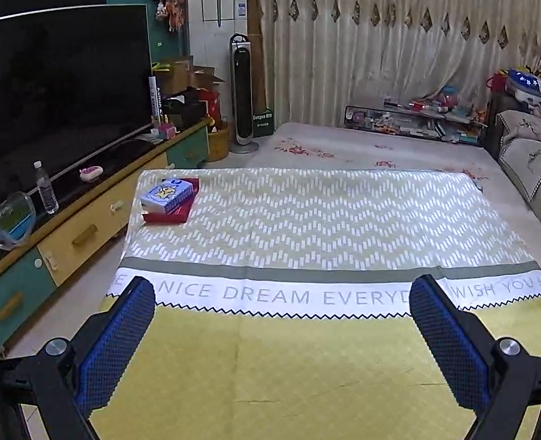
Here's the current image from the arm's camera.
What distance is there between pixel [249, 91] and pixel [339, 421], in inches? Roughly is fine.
100 inches

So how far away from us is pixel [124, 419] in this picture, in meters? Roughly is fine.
0.22 meters

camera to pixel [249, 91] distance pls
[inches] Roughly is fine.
96 inches

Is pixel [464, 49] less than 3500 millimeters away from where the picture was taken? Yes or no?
Yes

